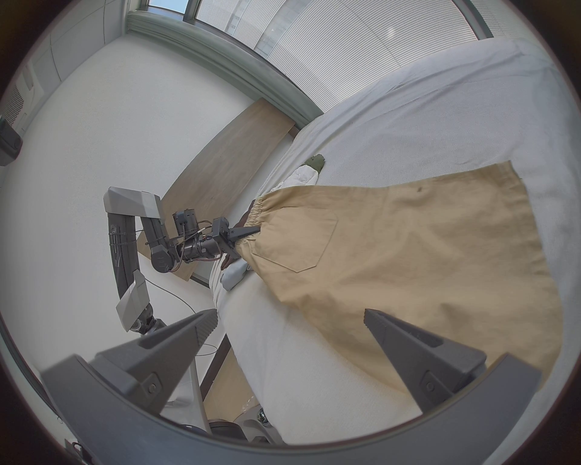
Q: Tell me the distance from the viewpoint to the spot at pixel (253, 129). [mm] Return JSON.
A: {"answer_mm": 1059}
Q: Please give distance of the spot at pixel (377, 131) from the spot at pixel (211, 366). [mm] Return JSON.
A: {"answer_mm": 1688}
Q: Say the depth of the spot at pixel (211, 366). [mm] Return JSON.
A: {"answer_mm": 935}
Q: Along the viewing direction, how far away is the spot at pixel (392, 258)? [mm] Return JSON.
A: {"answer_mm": 140}
Q: Can you tell how far the spot at pixel (377, 131) is from the camera? [mm] Return JSON.
A: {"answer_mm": 343}
Q: Any idea how far the spot at pixel (240, 252) is from the spot at pixel (253, 129)? [mm] Return JSON.
A: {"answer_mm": 1131}
Q: Report the depth value at the spot at pixel (230, 206). [mm] Return JSON.
A: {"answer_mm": 967}
